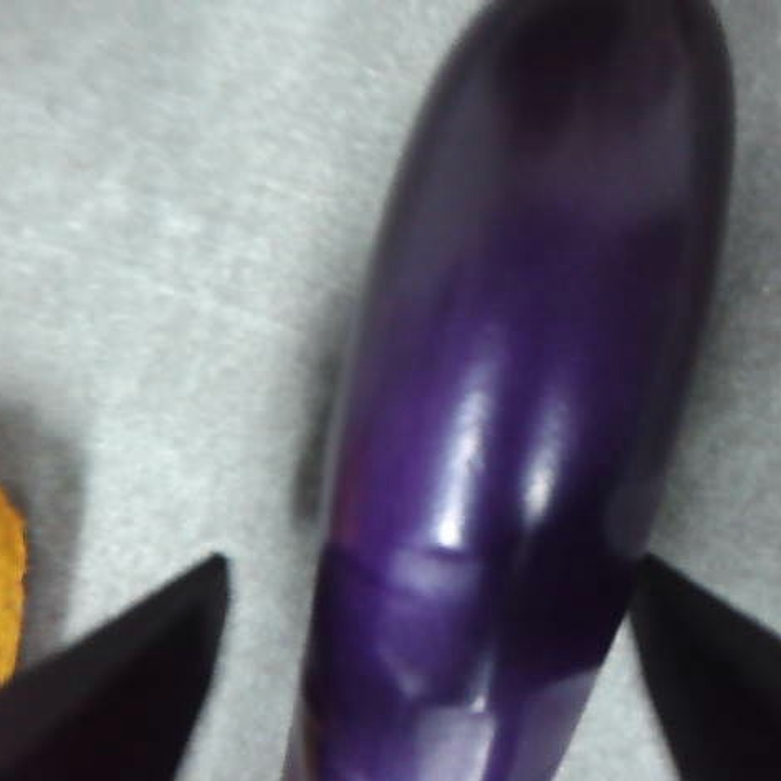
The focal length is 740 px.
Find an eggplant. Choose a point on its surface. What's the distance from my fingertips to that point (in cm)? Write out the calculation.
Where the fingertips would meet: at (431, 574), depth ≈ 12.3 cm
Eggplant: at (528, 414), depth ≈ 8.1 cm
Forward = object depth - fingertip depth = 8.1 - 12.3 = -4.2 cm
Right of the fingertips ≈ 1.0 cm
Down from the fingertips ≈ -2.8 cm
Total distance = √(forward² + right² + down²) = √((-4.2)² + 1.0² + (-2.8)²) = 5.1 cm
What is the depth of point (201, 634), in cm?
10.8
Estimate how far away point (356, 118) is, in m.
0.13
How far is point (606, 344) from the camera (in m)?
0.08
